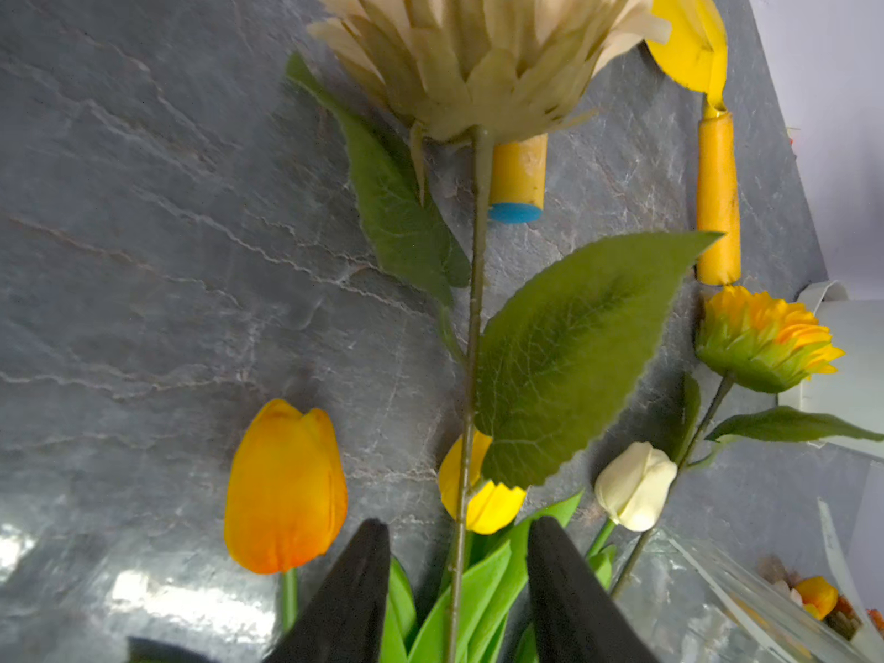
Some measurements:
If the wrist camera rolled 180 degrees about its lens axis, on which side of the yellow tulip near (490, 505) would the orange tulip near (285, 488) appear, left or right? right
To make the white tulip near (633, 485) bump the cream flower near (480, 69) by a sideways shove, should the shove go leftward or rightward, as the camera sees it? leftward
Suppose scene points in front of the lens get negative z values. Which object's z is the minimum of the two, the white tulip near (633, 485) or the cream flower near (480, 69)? the white tulip
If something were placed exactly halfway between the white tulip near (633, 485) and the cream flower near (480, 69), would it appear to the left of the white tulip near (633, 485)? yes
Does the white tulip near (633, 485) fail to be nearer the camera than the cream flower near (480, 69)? yes
